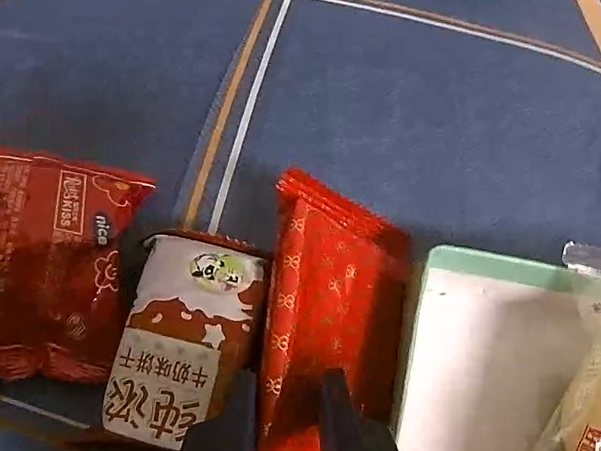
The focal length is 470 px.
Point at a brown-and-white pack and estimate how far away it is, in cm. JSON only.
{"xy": [180, 349], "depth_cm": 13.0}
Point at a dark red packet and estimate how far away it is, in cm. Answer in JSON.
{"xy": [38, 273], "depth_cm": 12.8}
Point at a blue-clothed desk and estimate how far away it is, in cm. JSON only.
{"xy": [437, 104], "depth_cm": 19.5}
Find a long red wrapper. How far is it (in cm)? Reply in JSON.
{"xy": [322, 303], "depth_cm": 13.3}
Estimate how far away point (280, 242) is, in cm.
13.4
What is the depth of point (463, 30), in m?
0.218
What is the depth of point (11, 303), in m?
0.124
